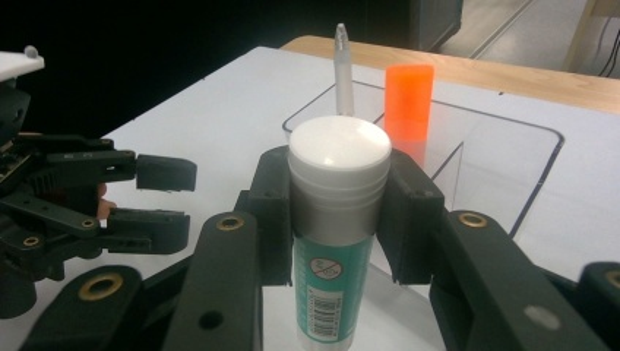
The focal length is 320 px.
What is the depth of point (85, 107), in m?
0.692
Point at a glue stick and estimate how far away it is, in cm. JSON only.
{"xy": [338, 145], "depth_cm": 8.6}
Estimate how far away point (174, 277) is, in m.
0.068
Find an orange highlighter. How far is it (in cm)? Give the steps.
Location: (407, 76)
Edges: (385, 111), (428, 115)
Size in the image = sqrt((428 - 385)^2 + (115 - 111)^2) = 43 px
Actual size: about 2.3 cm
Depth = focal length * actual size / size in the image = 320 * 2.3 / 43 = 17.1 cm
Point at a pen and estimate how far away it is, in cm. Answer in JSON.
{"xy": [341, 43], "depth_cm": 19.7}
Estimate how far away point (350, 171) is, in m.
0.079
